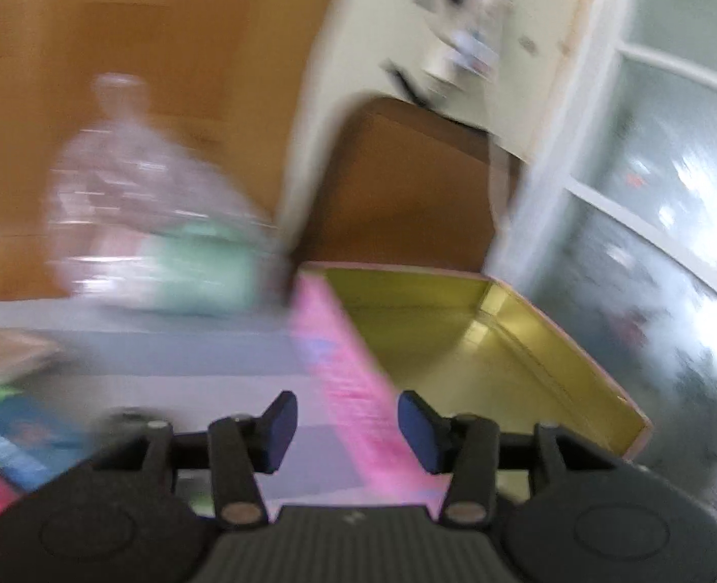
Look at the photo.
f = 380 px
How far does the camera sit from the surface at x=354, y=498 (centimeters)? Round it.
I'd estimate 24 centimeters.

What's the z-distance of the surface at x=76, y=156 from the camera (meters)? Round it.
0.26 meters from the camera.

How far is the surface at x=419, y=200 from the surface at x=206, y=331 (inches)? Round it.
Around 13 inches, point to point.

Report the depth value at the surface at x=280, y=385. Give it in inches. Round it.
It's about 12 inches away.

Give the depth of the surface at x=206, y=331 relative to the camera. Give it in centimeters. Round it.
The camera is 35 centimeters from the surface at x=206, y=331.

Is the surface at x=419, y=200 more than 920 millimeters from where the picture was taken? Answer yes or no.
no

